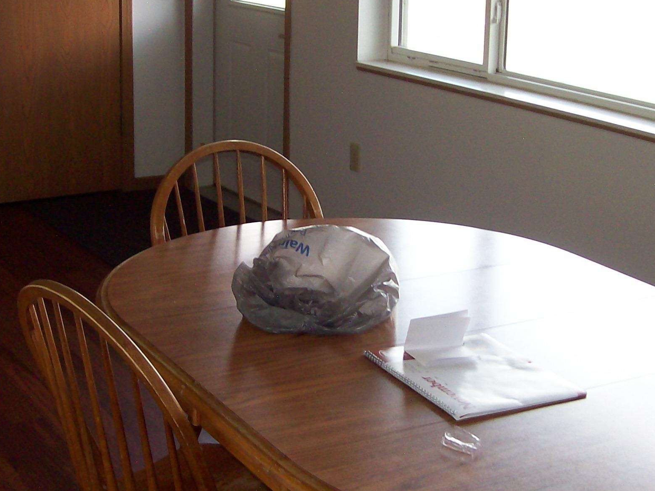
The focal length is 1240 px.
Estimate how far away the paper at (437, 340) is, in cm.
207.7
